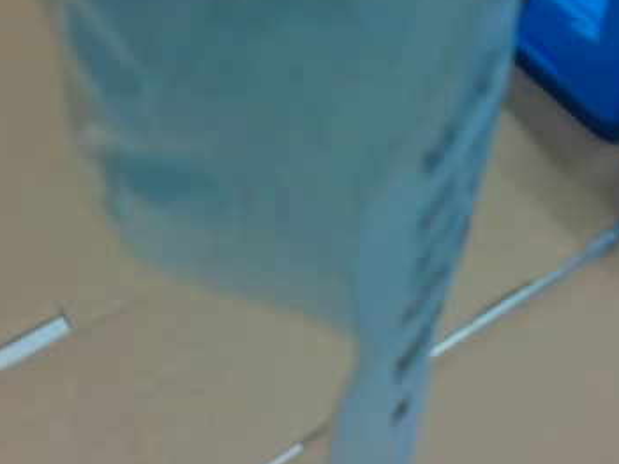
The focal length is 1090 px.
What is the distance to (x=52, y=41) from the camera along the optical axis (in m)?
0.435

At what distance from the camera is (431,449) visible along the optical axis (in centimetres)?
35.2

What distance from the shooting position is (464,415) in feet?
1.181

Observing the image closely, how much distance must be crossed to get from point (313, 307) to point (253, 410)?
0.040 m

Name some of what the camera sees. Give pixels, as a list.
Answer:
- cotton packet [284,89]

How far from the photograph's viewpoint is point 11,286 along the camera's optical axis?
0.372 metres

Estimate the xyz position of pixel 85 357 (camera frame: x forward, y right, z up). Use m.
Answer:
(0.360, -0.073, -0.041)

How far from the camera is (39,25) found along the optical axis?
44.4 cm

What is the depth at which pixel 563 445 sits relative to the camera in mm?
357

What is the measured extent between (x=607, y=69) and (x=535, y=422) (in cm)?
12.8

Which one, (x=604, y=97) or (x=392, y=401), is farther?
(x=604, y=97)

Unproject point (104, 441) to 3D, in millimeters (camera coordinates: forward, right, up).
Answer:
(344, -63, -65)

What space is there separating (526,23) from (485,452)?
0.167 meters

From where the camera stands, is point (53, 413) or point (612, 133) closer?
point (53, 413)

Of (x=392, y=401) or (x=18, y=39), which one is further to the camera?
(x=18, y=39)

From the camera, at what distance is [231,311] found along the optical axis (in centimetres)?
37.4

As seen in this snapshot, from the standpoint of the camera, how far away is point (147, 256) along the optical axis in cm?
38.0

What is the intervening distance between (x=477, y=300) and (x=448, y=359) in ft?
0.087
